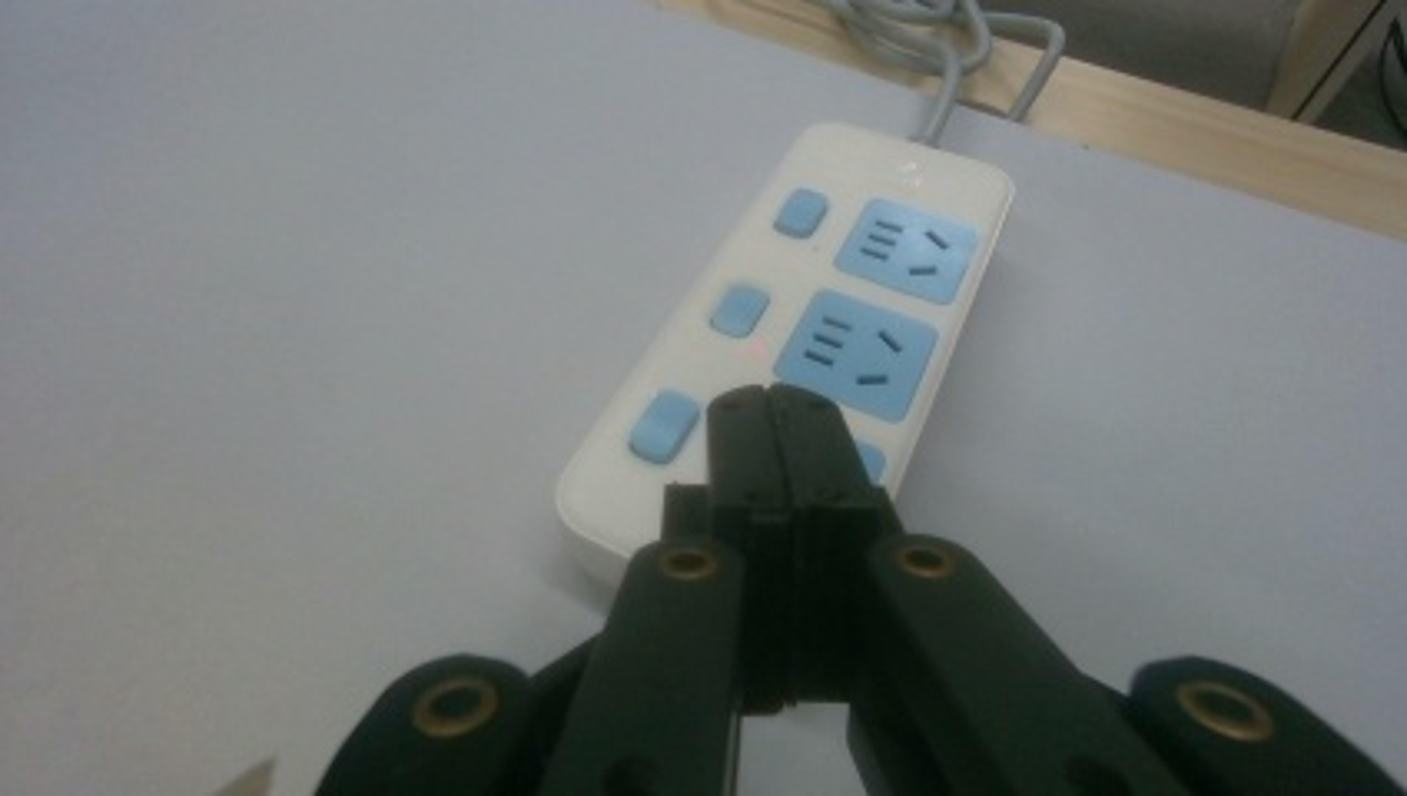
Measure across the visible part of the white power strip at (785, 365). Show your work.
True size ~ 7.3 cm
Opposite edges: (687, 294), (907, 453)
Size in pixels = sqrt((907 - 687)**2 + (453 - 294)**2) = 271 px
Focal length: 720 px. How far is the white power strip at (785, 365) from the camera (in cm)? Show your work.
Distance from the camera = focal length * true size / size in pixels = 720 * 7.3 / 271 = 19.4 cm
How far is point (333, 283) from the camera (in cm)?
24.3
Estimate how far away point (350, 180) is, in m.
0.273
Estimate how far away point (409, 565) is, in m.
0.186
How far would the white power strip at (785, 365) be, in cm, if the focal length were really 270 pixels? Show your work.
Distance from the camera = focal length * true size / size in pixels = 270 * 7.3 / 271 = 7.3 cm
